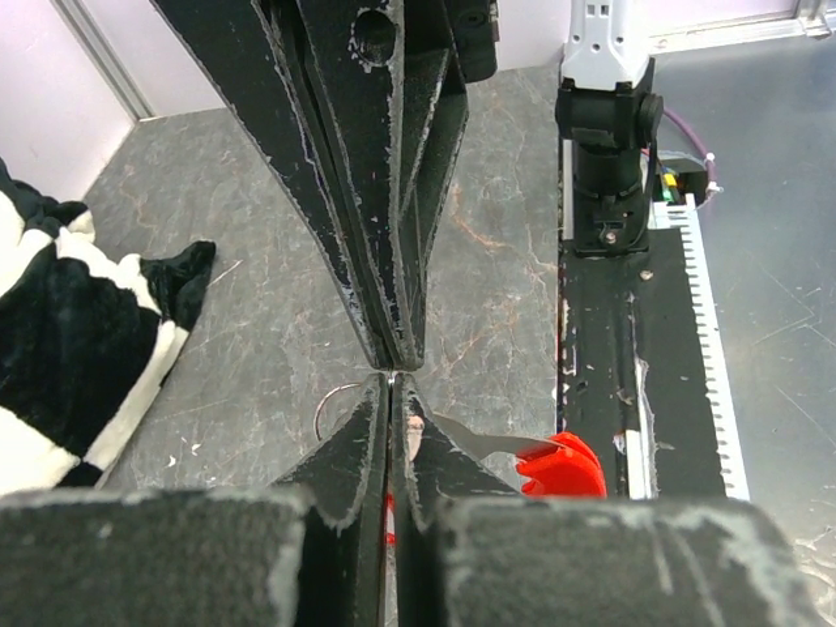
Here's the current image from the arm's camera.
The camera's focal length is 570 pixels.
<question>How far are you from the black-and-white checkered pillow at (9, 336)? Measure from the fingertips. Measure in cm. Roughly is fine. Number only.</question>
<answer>44</answer>
